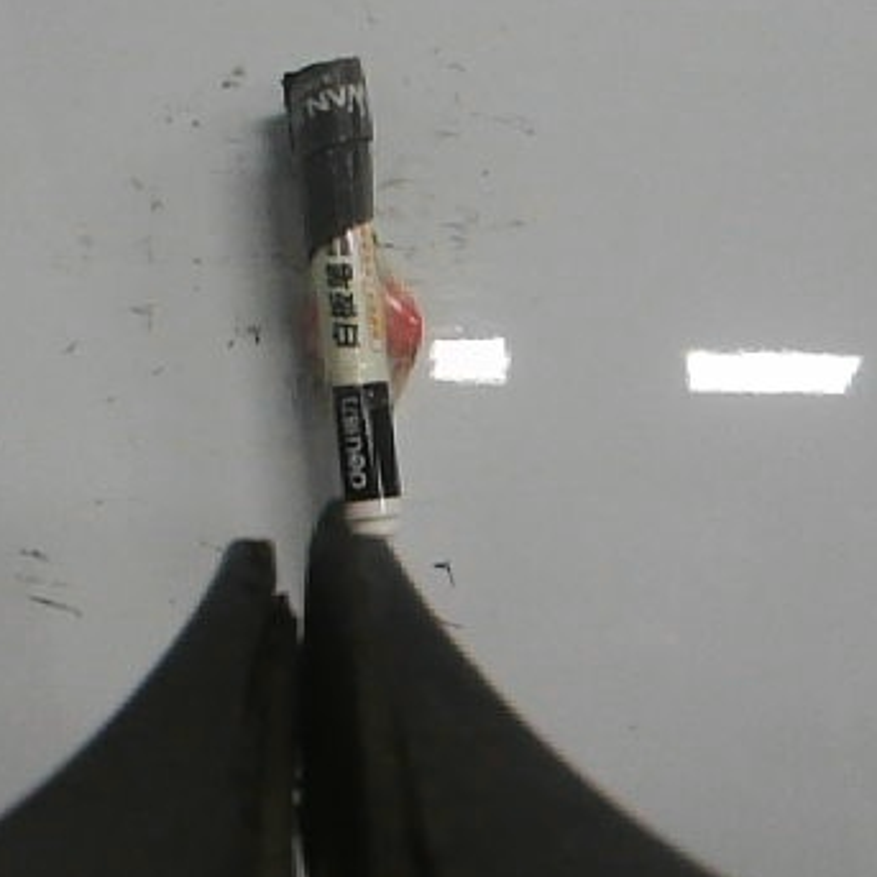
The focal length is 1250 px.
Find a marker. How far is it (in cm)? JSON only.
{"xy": [325, 98], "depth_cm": 30.5}
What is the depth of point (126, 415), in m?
0.329
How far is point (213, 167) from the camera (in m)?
0.334
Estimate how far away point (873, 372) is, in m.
0.327
